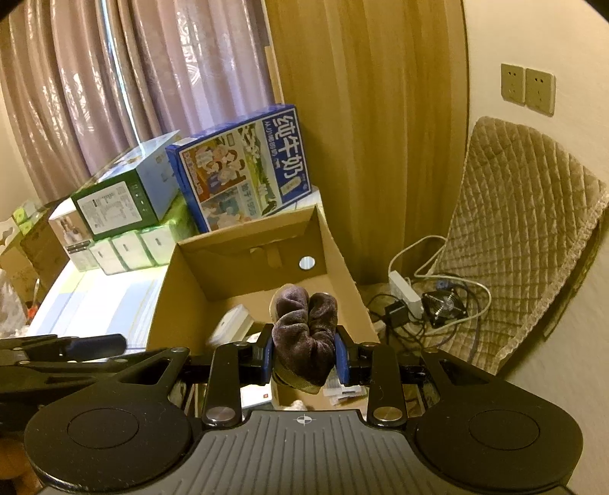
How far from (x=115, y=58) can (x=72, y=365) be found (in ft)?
5.422

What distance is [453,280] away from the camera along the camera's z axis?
74.6 cm

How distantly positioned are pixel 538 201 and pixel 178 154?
67.5 cm

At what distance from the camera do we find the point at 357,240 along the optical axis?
0.859 meters

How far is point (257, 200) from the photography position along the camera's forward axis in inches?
23.60

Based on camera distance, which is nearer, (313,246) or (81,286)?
(313,246)

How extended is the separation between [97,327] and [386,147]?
31.46 inches

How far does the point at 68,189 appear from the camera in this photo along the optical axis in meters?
1.399

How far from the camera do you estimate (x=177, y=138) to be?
2.051 ft

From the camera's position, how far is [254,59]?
111.8 cm

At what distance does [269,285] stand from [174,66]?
134.4 cm

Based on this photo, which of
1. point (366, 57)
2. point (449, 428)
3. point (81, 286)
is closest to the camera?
point (449, 428)

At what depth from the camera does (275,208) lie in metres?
0.640

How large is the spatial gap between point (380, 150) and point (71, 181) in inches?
72.91

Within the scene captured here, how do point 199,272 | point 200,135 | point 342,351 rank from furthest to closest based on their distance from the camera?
point 200,135 > point 199,272 > point 342,351

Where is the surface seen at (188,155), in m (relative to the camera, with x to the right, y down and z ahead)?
(-0.205, -0.194, 0.461)

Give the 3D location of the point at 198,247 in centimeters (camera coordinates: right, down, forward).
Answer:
(-14.9, -2.2, 39.1)

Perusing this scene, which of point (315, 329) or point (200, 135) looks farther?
point (200, 135)

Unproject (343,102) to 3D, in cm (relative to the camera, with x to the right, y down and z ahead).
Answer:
(9.7, -38.2, 59.8)

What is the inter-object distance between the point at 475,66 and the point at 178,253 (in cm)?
80.6

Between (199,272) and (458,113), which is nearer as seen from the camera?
(199,272)

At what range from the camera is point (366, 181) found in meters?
0.739

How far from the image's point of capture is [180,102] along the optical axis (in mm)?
1225
